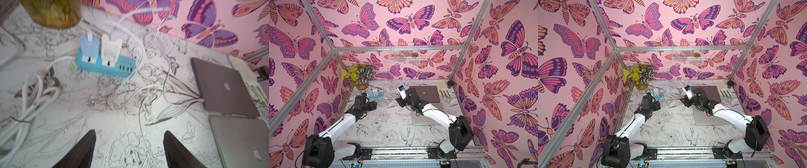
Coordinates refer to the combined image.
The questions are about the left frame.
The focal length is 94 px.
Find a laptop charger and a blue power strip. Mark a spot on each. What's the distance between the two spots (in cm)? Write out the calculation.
Laptop charger: at (111, 49), depth ≈ 22.3 cm
Blue power strip: at (104, 68), depth ≈ 24.7 cm
Offset across the image ≈ 4.4 cm
Depth offset = 24.7 - 22.3 = 2.4 cm
Total distance = √(offset across the image² + depth offset²) = √(4.4² + 2.4²) = 5.0 cm
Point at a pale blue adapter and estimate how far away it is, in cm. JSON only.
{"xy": [89, 46], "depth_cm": 21.6}
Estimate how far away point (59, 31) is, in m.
0.283
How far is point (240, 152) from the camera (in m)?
0.292
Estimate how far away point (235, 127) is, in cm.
32.5
